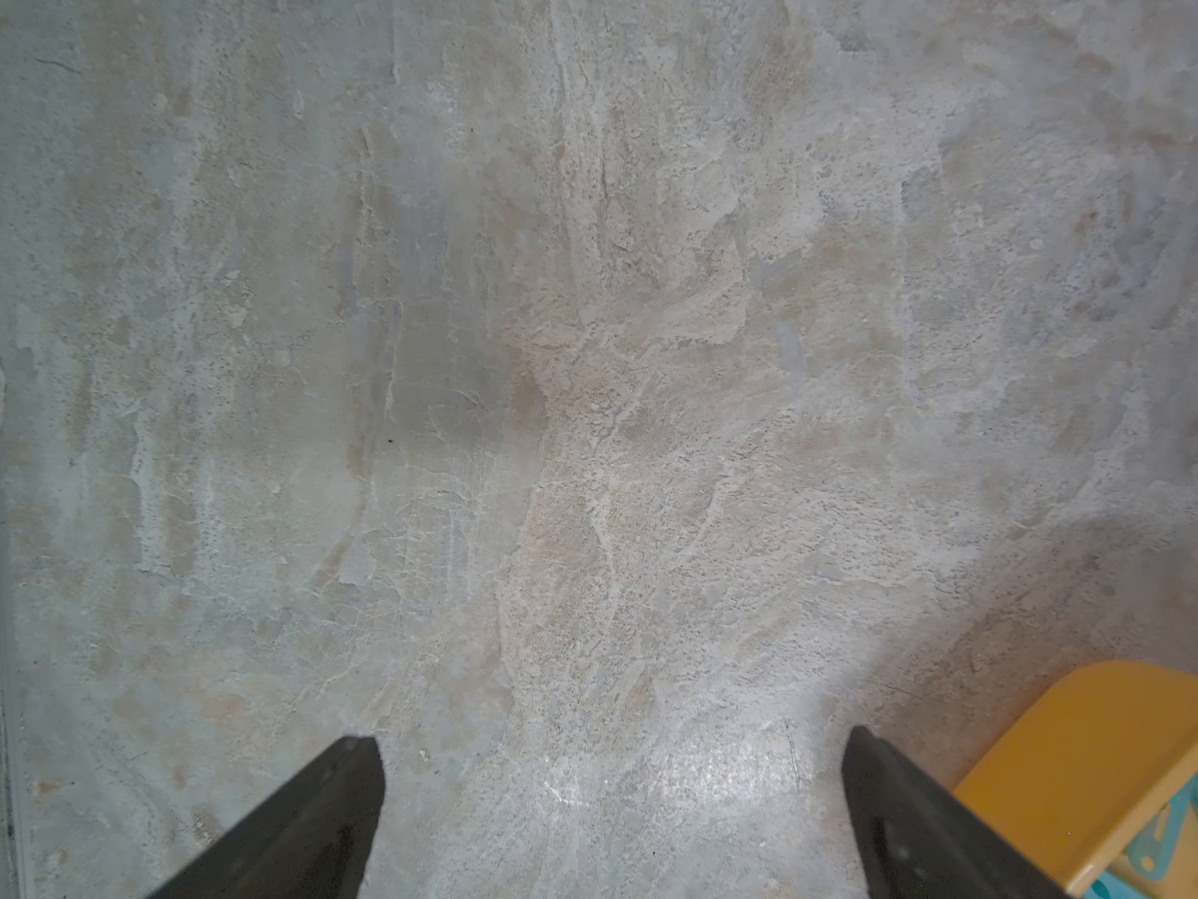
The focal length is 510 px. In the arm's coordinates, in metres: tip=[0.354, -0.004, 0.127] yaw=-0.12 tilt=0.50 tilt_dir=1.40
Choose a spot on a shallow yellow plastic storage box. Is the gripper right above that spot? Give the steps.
Shallow yellow plastic storage box: pixel (1119, 734)
Where the gripper would land: (609, 602)
Offset right in the picture ≈ 0.167 m
Offset up in the picture ≈ -0.031 m
Picture right, in the arm's axes = (cos(yaw), sin(yaw)) = (cos(-0.12), sin(-0.12)) = (0.993, -0.120)
Picture up, in the arm's axes = (-sin(yaw), cos(yaw)) = (0.120, 0.993)
Move = offset right × picture right + offset up × picture up = 0.167 × (0.993, -0.120) + (-0.031) × (0.120, 0.993) = (0.162, -0.051) m
New position = tip + move = (0.354, -0.004) + (0.162, -0.051) = (0.516, -0.055) m
Distance to move = √(0.162² + (-0.051)²) = 0.170 m
Lined up (within 0.02 m)? 0.170 ≥ 0.02, so no
